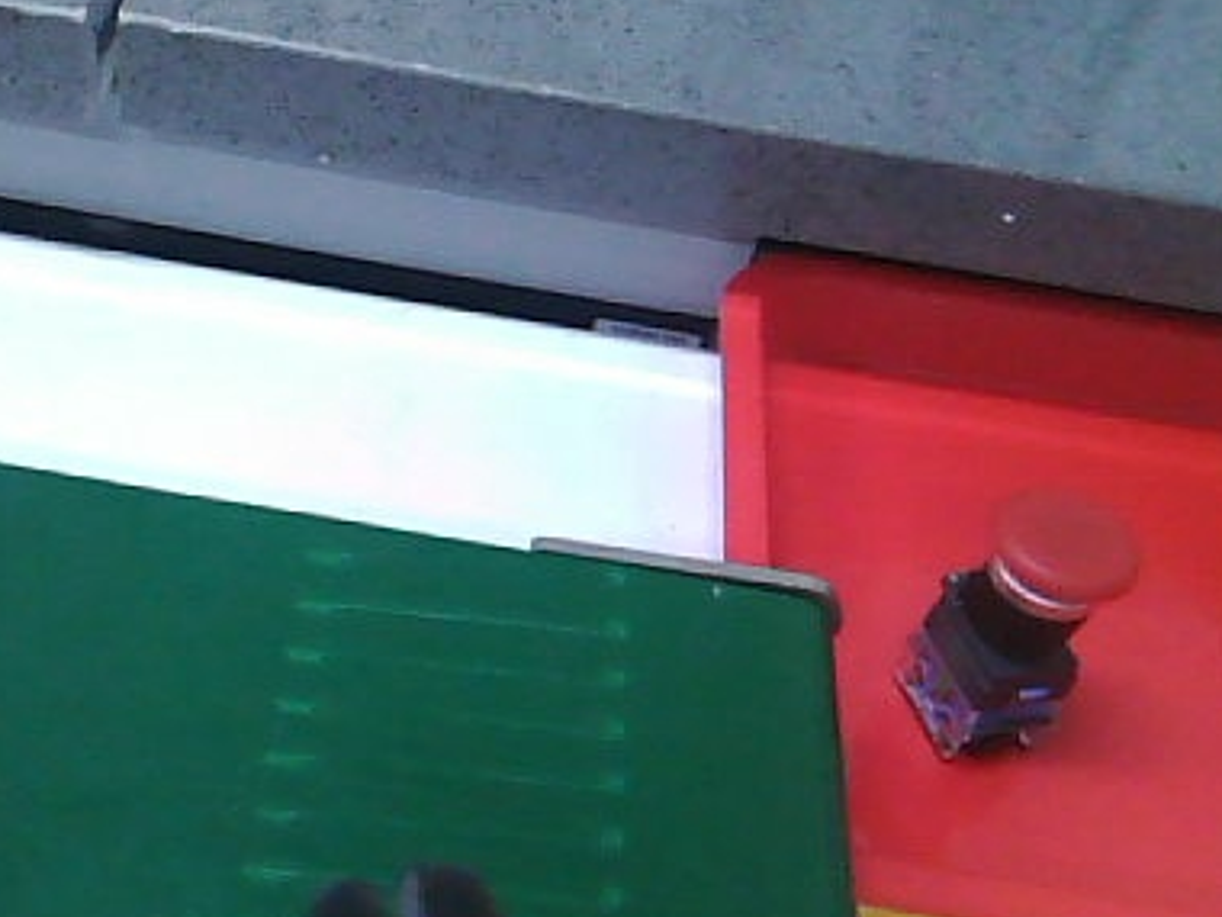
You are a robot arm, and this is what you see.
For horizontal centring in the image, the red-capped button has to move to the left.
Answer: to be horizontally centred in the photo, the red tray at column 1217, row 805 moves left.
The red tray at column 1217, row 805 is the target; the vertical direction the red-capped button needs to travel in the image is down.
